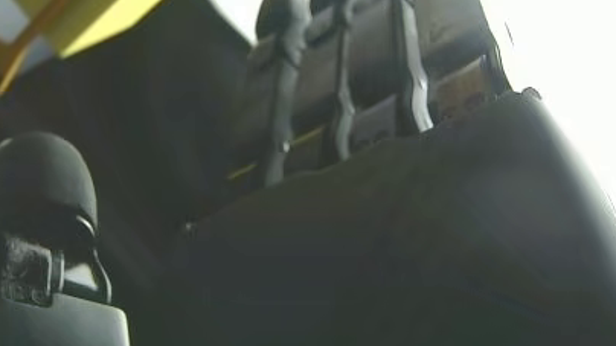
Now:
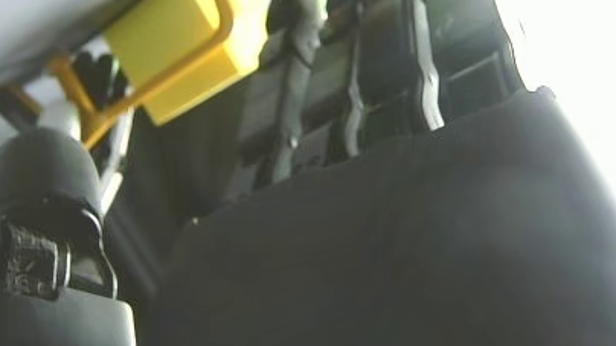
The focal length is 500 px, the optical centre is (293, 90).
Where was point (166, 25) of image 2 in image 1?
out of view
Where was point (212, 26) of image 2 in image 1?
out of view
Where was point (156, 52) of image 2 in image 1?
out of view
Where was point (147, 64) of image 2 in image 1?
out of view
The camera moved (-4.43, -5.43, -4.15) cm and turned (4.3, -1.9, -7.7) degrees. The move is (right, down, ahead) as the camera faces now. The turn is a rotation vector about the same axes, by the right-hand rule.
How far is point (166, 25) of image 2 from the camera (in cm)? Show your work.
In image 1: out of view, so can't triangulate
Depth by eye ≈ 43.1 cm
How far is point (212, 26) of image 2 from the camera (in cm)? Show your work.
In image 1: out of view, so can't triangulate
Depth by eye ≈ 41.9 cm
